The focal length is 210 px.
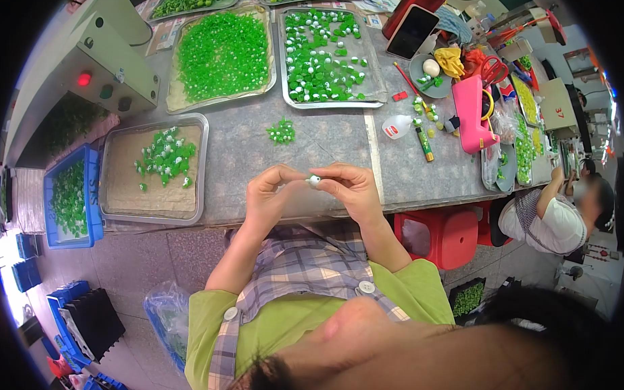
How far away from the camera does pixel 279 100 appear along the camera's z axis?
37.1cm

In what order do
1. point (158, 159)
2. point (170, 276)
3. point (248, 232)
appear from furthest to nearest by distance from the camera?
point (170, 276)
point (158, 159)
point (248, 232)

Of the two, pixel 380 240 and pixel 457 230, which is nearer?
pixel 380 240

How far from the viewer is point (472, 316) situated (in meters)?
1.168

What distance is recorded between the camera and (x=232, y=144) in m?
0.358

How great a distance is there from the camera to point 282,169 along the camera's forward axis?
26.2cm

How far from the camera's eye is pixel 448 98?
1.411 feet

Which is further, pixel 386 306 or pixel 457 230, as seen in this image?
pixel 457 230

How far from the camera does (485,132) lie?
372 mm

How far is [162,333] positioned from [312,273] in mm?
1284

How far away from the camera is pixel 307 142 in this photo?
379mm

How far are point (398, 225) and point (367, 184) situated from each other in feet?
2.843

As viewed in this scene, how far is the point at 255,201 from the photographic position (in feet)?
0.864

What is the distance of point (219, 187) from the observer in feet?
1.153

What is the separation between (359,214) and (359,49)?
1.273ft

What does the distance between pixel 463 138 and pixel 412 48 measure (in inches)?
11.33

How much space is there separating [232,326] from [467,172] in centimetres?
60.3

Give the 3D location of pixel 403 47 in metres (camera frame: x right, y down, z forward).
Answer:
(0.248, -0.408, 0.425)

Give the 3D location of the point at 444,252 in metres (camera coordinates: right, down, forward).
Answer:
(0.581, 0.244, 0.755)

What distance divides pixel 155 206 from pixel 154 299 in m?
0.937

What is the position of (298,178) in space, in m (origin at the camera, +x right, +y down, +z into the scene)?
(-0.018, -0.022, 0.270)

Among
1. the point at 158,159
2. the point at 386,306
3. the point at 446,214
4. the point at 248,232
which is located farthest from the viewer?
the point at 446,214
